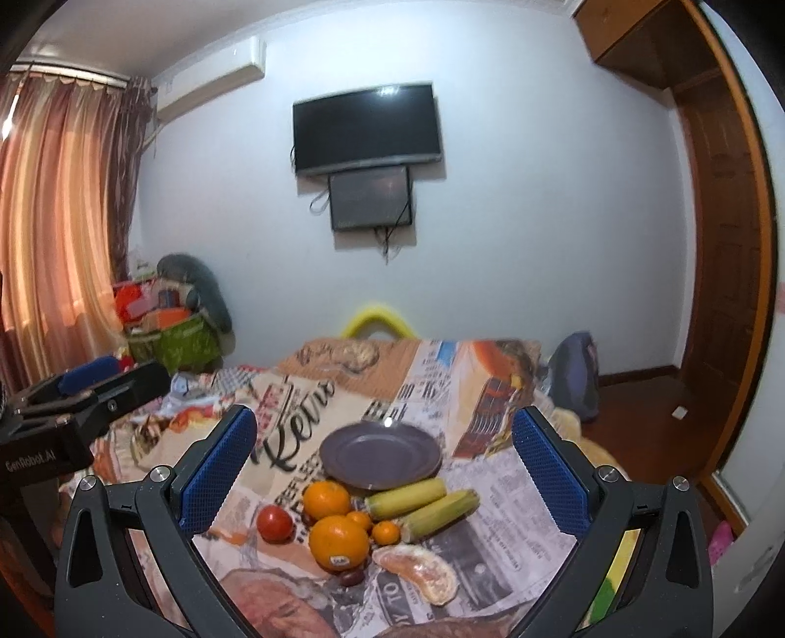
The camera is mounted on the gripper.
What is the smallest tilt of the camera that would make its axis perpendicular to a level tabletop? 73 degrees.
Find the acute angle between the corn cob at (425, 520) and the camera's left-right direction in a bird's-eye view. 31 degrees.
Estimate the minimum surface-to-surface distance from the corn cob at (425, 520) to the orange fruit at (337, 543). 5cm.
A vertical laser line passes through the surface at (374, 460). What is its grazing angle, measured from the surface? 81 degrees.
